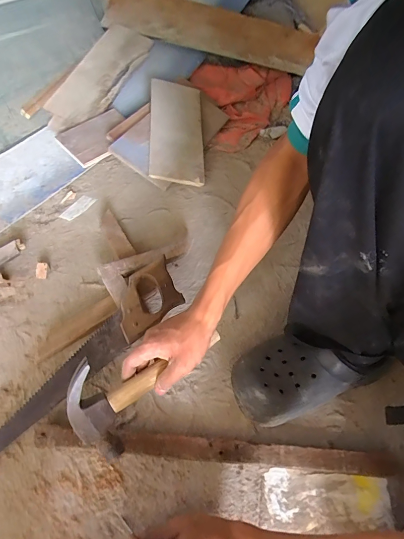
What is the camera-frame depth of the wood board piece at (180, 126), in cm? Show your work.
Edges: (178, 83), (176, 183)
Physical size parallel to the image plane ≈ 27.7 cm
Size in the image = sqrt((178 - 176)^2 + (183 - 83)^2) = 100 px
Focal length ≈ 310 px
Depth = focal length * physical size / size in the image = 310 * 27.7 / 100 = 85.9 cm
